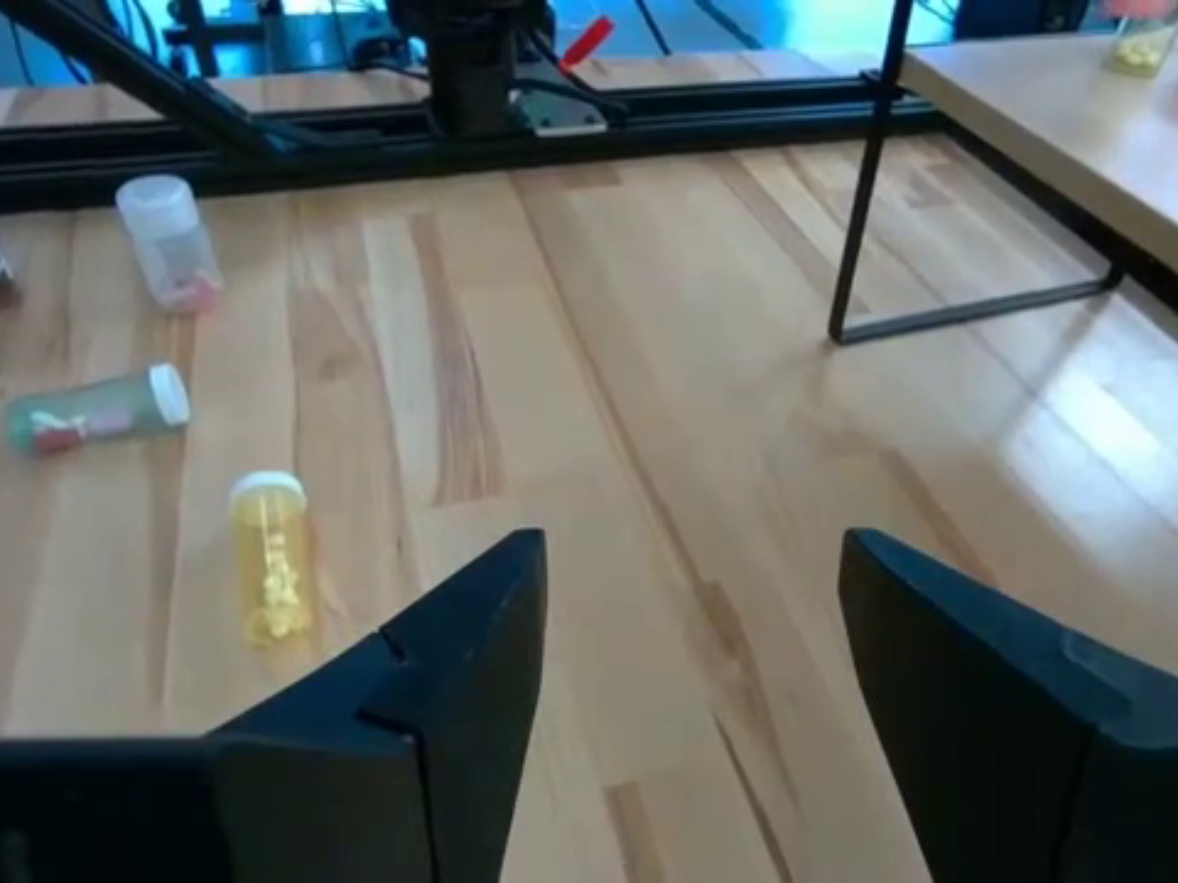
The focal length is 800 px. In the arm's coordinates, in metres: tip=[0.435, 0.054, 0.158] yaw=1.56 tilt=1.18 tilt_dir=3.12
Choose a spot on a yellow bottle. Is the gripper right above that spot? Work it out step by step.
Yellow bottle: pixel (271, 553)
Where the gripper would land: below the image
Error right in the image ≈ -0.142 m
Error up in the image ≈ 0.117 m
Image right, in the arm's axes = (cos(yaw), sin(yaw)) = (cos(1.56), sin(1.56)) = (0.011, 1.000)
Image up, in the arm's axes = (-sin(yaw), cos(yaw)) = (-1.000, 0.011)
Move = error right * image right + error up * image up = -0.142 * (0.011, 1.000) + 0.117 * (-1.000, 0.011) = (-0.119, -0.141) m
Target = tip + move = (0.435, 0.054) + (-0.119, -0.141) = (0.316, -0.087) m
Distance to move = sqrt((-0.119)^2 + (-0.141)^2) = 0.185 m
Lined up (within 0.02 m)? 0.185 >= 0.02, so no
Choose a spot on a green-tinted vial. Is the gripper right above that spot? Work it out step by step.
Green-tinted vial: pixel (96, 410)
Where the gripper would land: below the image
Error right in the image ≈ -0.233 m
Error up in the image ≈ 0.180 m
Image right, in the arm's axes = (cos(yaw), sin(yaw)) = (cos(1.56), sin(1.56)) = (0.011, 1.000)
Image up, in the arm's axes = (-sin(yaw), cos(yaw)) = (-1.000, 0.011)
Move = error right * image right + error up * image up = -0.233 * (0.011, 1.000) + 0.180 * (-1.000, 0.011) = (-0.183, -0.231) m
Target = tip + move = (0.435, 0.054) + (-0.183, -0.231) = (0.252, -0.177) m
Distance to move = sqrt((-0.183)^2 + (-0.231)^2) = 0.295 m
Lined up (within 0.02 m)? 0.295 >= 0.02, so no
